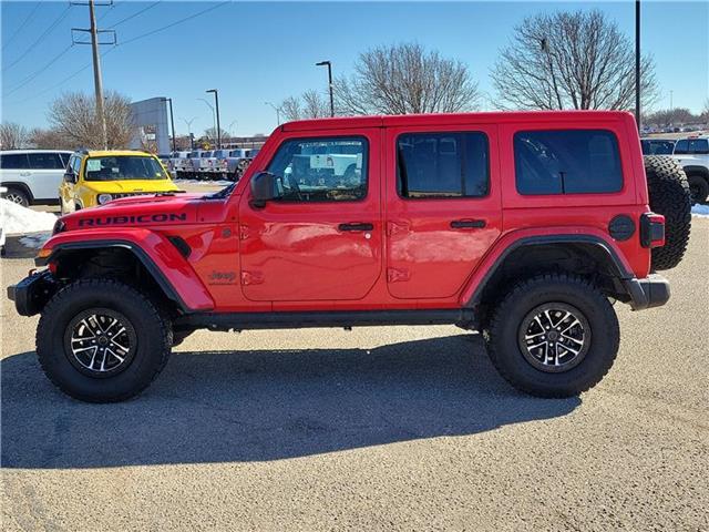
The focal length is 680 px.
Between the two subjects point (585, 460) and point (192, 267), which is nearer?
point (585, 460)

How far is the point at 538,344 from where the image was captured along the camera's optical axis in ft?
16.1

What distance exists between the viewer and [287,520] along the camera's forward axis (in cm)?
329

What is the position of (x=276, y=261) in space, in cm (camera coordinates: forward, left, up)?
(491, 57, 4)

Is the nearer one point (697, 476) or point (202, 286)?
point (697, 476)

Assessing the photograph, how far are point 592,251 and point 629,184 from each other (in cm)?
54

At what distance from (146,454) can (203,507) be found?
784 mm

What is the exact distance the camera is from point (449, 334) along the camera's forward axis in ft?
21.8

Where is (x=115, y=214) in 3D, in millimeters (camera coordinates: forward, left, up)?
(5023, 1776, 383)

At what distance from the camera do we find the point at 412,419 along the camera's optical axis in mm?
4508

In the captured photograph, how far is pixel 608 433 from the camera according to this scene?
4.21 m

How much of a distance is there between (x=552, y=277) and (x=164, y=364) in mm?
2907

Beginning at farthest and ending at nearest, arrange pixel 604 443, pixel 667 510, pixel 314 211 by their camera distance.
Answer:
1. pixel 314 211
2. pixel 604 443
3. pixel 667 510

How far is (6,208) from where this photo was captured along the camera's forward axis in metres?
15.3

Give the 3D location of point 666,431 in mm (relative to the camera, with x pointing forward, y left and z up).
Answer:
(4203, -1941, -1031)

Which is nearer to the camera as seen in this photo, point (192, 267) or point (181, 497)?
point (181, 497)

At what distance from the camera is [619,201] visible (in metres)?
4.84

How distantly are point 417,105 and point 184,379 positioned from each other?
25968 millimetres

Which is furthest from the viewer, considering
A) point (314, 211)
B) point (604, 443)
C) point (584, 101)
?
point (584, 101)

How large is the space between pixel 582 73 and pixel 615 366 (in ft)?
77.3

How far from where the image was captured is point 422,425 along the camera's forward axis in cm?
441

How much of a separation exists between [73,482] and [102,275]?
1872 mm

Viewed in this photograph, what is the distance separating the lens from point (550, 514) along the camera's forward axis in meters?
3.29
